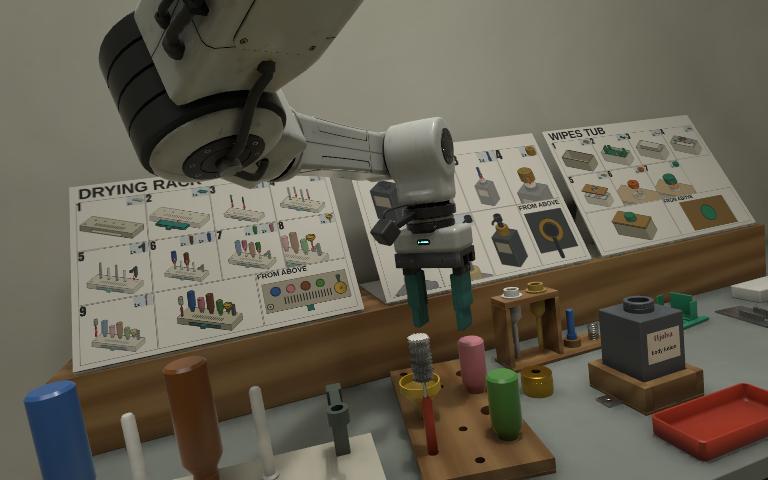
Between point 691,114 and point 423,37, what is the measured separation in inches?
30.35

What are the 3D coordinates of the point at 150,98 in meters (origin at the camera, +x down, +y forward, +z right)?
(-0.081, 0.262, -0.133)

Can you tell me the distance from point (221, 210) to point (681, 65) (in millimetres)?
1191

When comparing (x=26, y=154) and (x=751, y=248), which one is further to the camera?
(x=751, y=248)

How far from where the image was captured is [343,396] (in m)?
0.73

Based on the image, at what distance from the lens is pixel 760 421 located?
485 millimetres

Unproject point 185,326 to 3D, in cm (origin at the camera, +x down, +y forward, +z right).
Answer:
(12.9, 68.7, -29.7)

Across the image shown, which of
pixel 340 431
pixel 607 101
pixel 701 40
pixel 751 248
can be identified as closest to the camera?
pixel 340 431

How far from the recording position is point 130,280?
2.294 feet

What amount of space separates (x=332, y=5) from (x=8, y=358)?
898mm

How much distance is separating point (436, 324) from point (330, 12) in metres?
0.62

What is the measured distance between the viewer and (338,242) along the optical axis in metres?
0.79

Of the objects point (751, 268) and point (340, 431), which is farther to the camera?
point (751, 268)

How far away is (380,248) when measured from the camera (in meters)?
0.81

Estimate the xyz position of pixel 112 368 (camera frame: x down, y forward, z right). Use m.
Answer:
(0.181, 0.647, -0.383)

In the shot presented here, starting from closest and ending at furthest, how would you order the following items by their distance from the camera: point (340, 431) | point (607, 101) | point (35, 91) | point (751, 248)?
point (340, 431) < point (35, 91) < point (751, 248) < point (607, 101)

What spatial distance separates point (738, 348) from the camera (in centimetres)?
70.6

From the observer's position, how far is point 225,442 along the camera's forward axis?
2.090 feet

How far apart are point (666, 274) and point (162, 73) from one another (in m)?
0.99

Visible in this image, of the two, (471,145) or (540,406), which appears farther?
(471,145)

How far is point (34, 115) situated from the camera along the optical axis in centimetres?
77.7

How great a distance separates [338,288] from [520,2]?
77.4 cm

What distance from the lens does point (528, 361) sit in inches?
29.44
